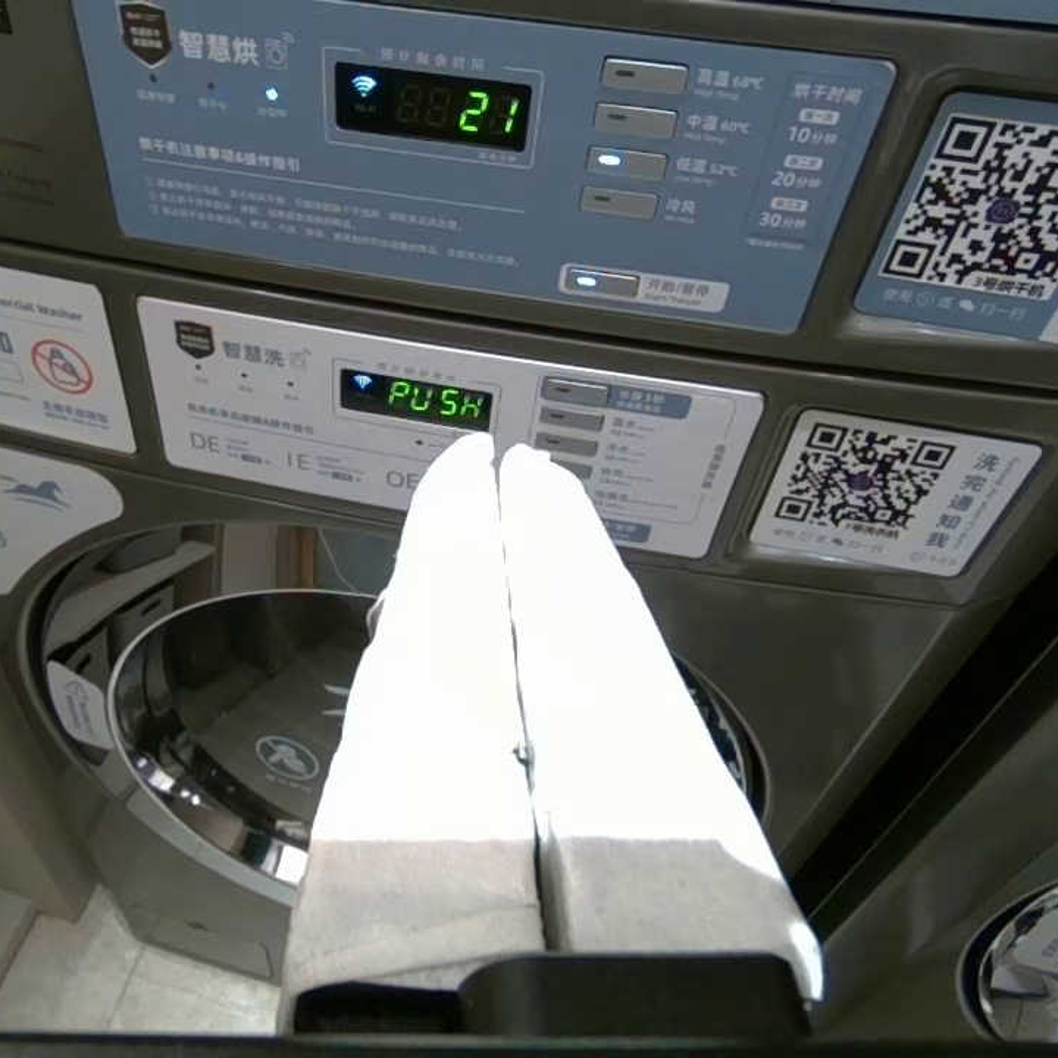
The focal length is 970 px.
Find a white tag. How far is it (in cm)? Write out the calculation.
Position in the image: (894, 490)
Edge pixels: (777, 475), (1001, 513)
Apparent size = sqrt((1001 - 777)^2 + (513 - 475)^2) = 227 px
Physical size ≈ 10.1 cm
Depth = focal length * physical size / apparent size = 970 * 10.1 / 227 = 43.2 cm
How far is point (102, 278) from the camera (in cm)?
42.4
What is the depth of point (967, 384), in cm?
38.6
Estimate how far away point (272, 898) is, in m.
0.900
